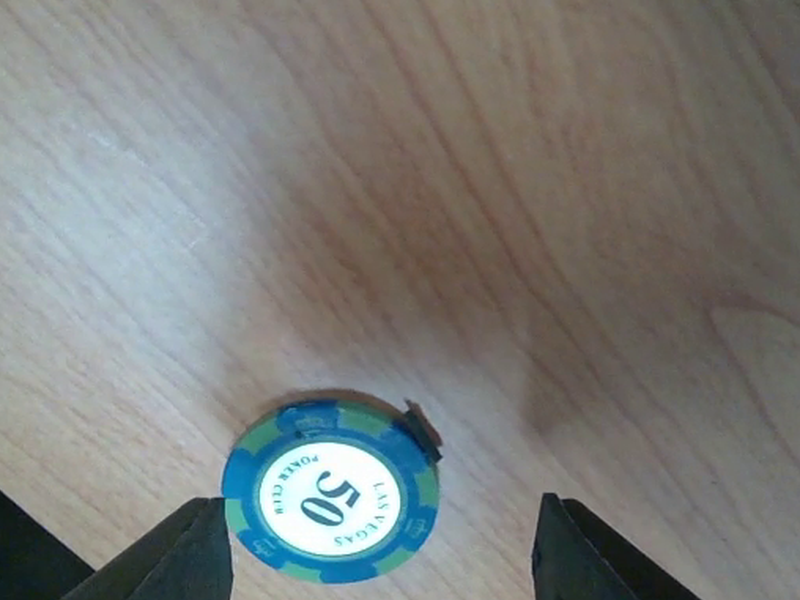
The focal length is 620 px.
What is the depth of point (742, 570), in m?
0.12
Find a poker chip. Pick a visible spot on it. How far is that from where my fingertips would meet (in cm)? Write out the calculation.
Where the fingertips would meet: pixel (382, 529), depth ≈ 9.5 cm
Poker chip: pixel (331, 477), depth ≈ 11.0 cm
Ahead = object depth − fingertip depth = 11.0 − 9.5 = 1.5 cm
Right of the fingertips ≈ -0.9 cm
Down from the fingertips ≈ -0.4 cm
Straight-line distance = √(ahead² + right² + down²) = √(1.5² + (-0.9)² + (-0.4)²) = 1.8 cm
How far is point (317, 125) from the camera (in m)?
0.09
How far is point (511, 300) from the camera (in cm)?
10.0
